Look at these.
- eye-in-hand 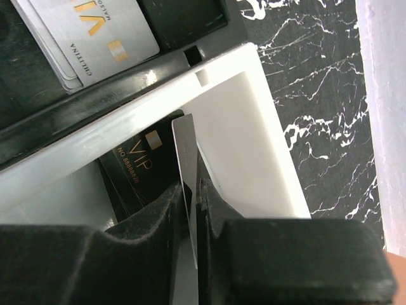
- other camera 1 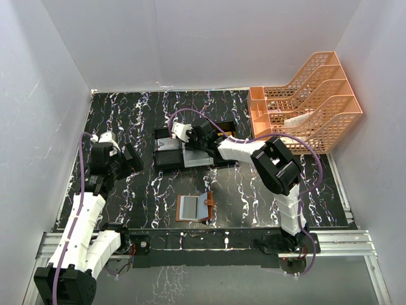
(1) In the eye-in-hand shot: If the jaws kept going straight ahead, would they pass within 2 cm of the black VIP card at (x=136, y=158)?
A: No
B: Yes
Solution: A
